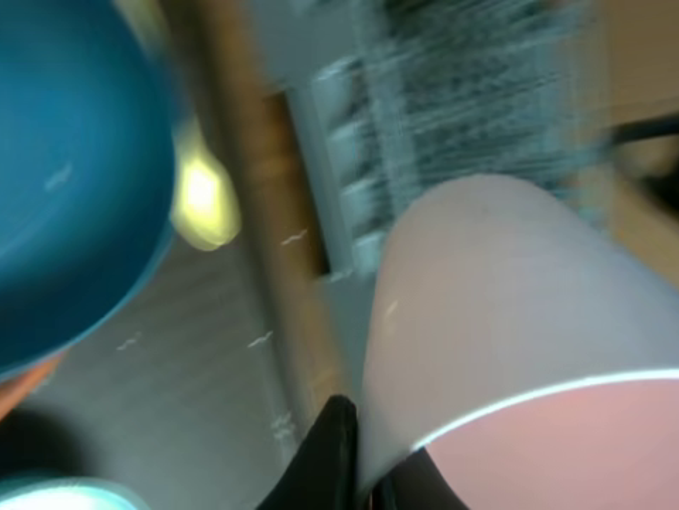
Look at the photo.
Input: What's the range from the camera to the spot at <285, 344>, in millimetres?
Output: about 365 mm
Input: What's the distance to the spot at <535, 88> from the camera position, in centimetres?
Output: about 63.2 cm
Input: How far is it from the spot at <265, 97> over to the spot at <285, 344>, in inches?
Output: about 7.4 in
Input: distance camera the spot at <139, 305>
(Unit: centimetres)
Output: about 27.9 cm
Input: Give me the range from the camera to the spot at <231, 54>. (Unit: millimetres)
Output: about 318 mm
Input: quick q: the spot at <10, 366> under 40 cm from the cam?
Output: yes
